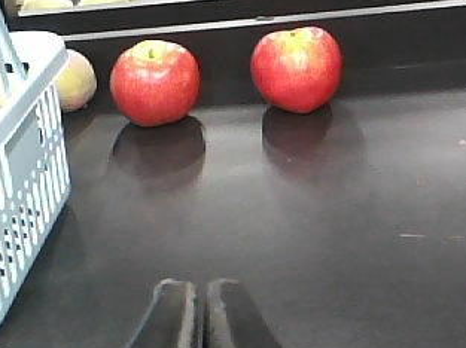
What's the red apple at (297, 63)'s width, in meters? Answer in JSON.
Answer: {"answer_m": 0.097}
How far away from the viewer does the red apple at (297, 63) sit, in meters? Answer in JSON.
Answer: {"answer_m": 0.765}
